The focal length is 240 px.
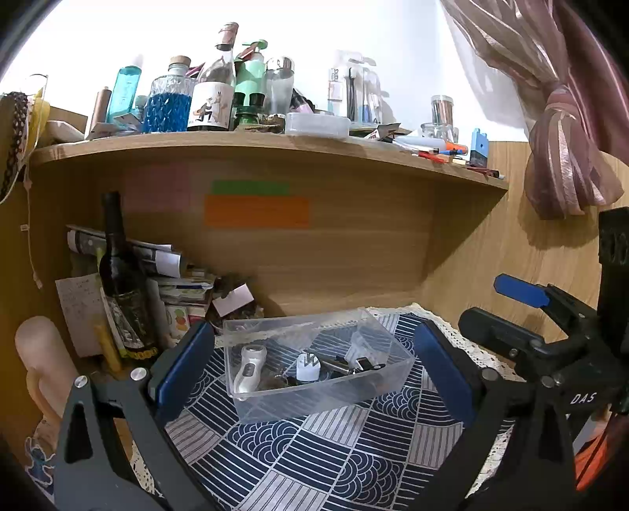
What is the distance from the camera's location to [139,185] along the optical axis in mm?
358

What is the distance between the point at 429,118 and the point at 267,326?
0.595 metres

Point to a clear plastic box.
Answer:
(256, 409)

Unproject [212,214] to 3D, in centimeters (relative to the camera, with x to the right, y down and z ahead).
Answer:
(-19.0, -7.6, 42.1)

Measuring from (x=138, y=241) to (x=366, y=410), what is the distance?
1.346 feet

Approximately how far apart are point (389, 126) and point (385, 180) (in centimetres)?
27.3

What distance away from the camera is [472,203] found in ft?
1.379

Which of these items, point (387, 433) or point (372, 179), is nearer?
point (387, 433)

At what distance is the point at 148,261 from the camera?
0.297 m

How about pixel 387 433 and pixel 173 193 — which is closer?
pixel 387 433

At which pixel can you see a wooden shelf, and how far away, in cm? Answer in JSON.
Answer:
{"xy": [275, 147], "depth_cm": 22.1}

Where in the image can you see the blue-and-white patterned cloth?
[315,464]

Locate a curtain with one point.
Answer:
[558, 118]

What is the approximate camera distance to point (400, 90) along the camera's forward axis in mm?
451

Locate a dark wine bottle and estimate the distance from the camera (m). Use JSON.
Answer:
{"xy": [120, 275], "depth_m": 0.239}

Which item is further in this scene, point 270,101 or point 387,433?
point 270,101

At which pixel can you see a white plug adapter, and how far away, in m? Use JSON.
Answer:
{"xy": [308, 366], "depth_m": 0.340}

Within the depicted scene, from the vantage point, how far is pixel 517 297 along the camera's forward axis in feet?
0.509

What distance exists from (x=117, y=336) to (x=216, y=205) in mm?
297

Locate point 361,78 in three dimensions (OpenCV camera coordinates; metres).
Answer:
(0.090, -0.337, 0.367)

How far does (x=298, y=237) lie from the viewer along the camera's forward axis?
48.3 cm

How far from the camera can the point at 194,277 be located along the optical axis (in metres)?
0.382

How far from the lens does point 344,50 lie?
0.347 metres
